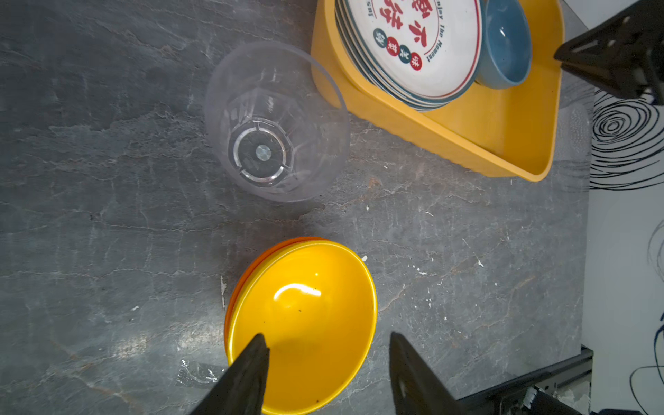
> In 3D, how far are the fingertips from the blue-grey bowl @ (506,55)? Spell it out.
eighteen inches
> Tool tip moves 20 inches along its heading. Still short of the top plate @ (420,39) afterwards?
nope
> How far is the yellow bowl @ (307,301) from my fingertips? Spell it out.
five inches
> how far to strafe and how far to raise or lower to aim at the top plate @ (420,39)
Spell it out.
four inches to the right, five inches up
